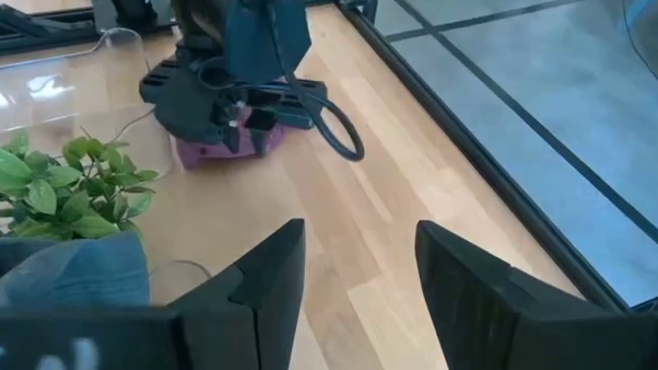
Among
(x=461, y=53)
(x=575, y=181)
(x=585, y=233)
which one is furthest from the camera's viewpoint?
(x=461, y=53)

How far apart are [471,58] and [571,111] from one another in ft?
2.207

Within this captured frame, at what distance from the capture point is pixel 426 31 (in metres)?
2.456

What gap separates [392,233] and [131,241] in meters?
0.274

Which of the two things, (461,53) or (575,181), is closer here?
(575,181)

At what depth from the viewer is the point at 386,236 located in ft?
1.359

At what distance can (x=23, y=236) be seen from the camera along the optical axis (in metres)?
0.219

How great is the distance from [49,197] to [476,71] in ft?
7.837

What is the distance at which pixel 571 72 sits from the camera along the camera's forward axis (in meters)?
2.292

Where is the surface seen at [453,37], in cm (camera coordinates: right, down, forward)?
(85.5, -101.2, 243.1)

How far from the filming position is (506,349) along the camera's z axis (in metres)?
0.064

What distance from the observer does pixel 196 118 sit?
0.907ft

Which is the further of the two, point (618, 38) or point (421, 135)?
point (618, 38)

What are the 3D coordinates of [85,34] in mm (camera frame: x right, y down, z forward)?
(-389, -241, 565)

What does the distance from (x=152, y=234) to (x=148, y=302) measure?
0.541 feet

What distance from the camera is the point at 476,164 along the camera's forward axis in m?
0.481

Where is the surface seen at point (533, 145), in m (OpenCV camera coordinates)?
(1.078, -0.210, 1.853)

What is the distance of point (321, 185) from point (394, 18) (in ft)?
8.126

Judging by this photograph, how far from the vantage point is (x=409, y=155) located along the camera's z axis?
1.601 ft

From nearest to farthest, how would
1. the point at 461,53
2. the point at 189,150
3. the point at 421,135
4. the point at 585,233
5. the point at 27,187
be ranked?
the point at 27,187
the point at 189,150
the point at 421,135
the point at 585,233
the point at 461,53

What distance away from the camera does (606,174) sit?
1768mm

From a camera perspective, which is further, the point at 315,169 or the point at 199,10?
the point at 315,169

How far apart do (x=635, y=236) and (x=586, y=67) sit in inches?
52.95
